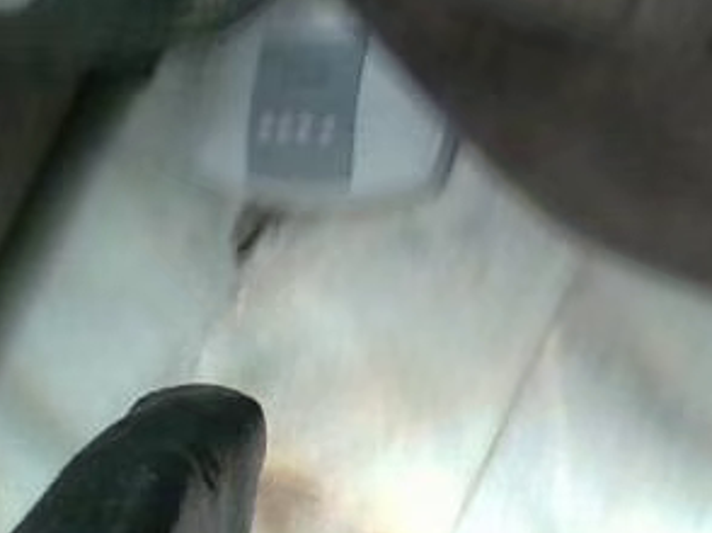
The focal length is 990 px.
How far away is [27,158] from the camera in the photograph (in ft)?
2.70

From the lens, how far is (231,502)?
0.292 feet

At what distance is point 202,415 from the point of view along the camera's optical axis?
0.09 metres

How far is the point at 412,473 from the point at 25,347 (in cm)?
39.4

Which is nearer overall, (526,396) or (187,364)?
(526,396)

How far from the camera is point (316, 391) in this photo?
2.572 feet

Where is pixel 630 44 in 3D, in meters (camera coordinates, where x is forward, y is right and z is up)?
(0.287, 0.080, 0.065)

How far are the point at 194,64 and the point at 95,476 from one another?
0.89 metres

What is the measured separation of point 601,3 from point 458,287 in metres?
0.50

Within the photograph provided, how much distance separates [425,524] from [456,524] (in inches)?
1.00

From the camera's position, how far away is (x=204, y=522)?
3.07 inches

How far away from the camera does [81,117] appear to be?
2.796 ft

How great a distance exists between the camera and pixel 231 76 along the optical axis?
912mm

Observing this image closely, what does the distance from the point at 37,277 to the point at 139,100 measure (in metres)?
0.18

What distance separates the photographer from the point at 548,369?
70.1cm

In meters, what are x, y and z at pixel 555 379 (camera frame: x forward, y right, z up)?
(0.698, 0.144, -0.081)

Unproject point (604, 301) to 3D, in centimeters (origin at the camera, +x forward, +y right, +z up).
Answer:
(69.9, 17.9, -2.5)

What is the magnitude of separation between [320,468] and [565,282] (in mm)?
238

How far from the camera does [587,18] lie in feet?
0.89
